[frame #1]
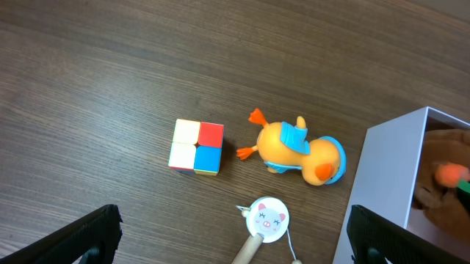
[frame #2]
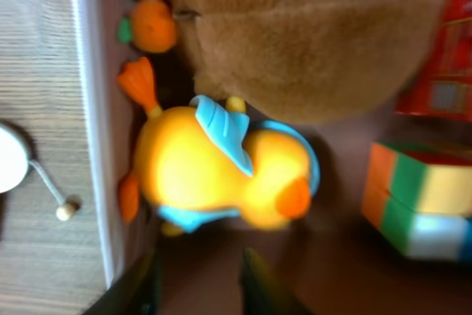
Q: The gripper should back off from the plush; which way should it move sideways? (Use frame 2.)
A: left
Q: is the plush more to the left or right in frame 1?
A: right
